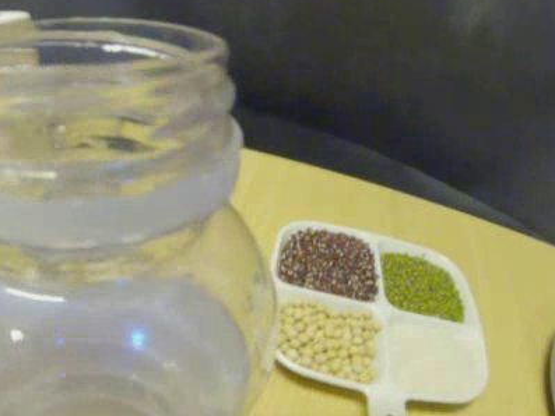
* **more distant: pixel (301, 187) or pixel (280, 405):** pixel (301, 187)
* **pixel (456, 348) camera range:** 0.25 m
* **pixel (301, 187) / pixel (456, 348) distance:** 0.20 m
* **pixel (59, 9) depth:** 0.56 m
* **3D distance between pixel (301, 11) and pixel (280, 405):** 0.47 m
